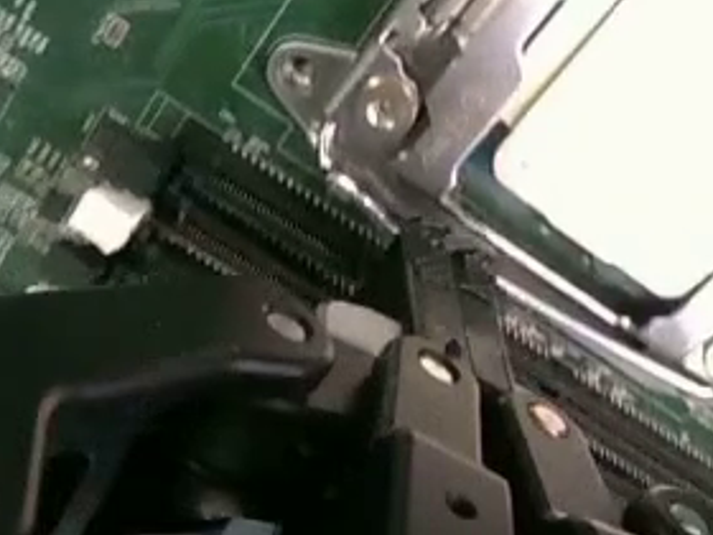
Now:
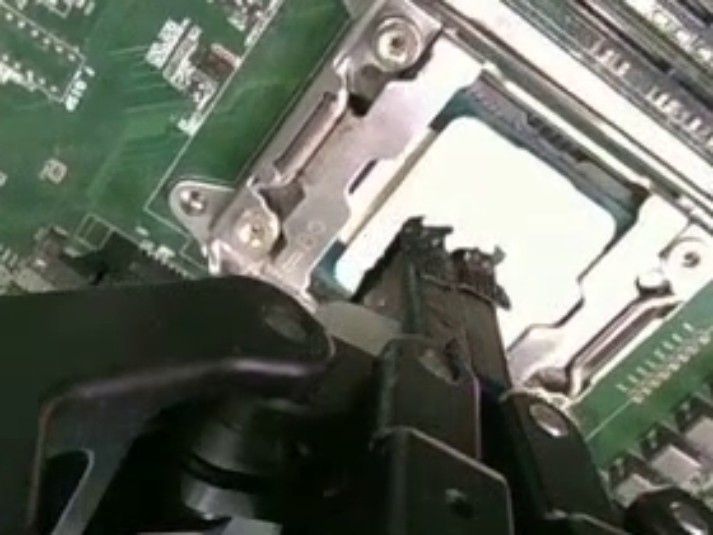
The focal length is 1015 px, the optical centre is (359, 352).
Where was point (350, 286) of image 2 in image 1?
[510, 185]
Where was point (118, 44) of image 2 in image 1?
out of view
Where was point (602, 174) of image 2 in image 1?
out of view
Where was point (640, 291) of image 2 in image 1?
out of view
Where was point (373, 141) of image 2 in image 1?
out of view
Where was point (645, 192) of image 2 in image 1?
out of view
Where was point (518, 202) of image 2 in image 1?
out of view
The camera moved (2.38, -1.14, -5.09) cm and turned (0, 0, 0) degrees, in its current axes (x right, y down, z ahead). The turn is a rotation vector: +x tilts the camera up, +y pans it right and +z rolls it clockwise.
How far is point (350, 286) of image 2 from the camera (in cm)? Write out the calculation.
Match in image 1: (510, 185)
Lens distortion: small
With the camera's turn undone = (510, 185) rotated by (0, 0, 0) degrees = (510, 185)
Shift in x = 510 - 350 = 160 px
Pixels from centre = 510 - 359 = 151 px
Depth = (focal length * move right - pixels from centre * move ahead) / shift = (1015 * 2.38 - 151 * (-5.09)) / 160 = (2415.7 - (-768.59)) / 160 = 3184.29 / 160 = 19.9 cm
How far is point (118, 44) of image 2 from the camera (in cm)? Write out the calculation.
Match in image 1: out of view, so can't triangulate
Depth ≈ 18.2 cm
